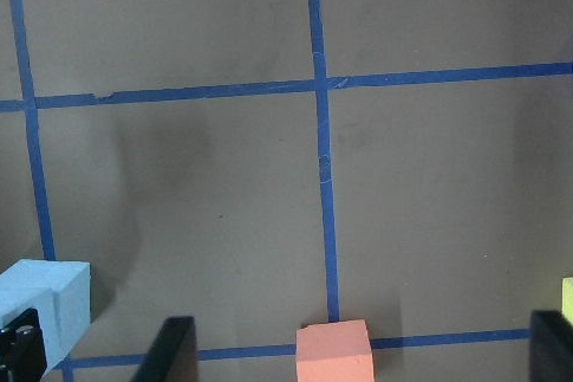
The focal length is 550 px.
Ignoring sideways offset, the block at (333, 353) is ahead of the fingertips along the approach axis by 27 centimetres.
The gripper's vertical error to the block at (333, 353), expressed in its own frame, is 16 centimetres down.
